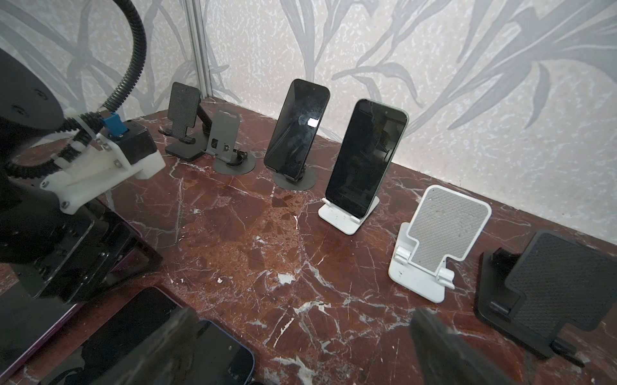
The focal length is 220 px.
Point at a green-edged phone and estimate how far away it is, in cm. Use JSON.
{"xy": [364, 156], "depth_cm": 29.7}
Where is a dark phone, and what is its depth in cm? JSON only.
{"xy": [297, 130], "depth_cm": 36.0}
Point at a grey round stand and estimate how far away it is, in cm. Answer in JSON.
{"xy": [289, 185], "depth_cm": 40.3}
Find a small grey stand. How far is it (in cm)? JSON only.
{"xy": [223, 133], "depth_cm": 38.5}
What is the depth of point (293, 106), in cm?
36.2
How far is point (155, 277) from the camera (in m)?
0.253
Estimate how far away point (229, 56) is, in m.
0.656
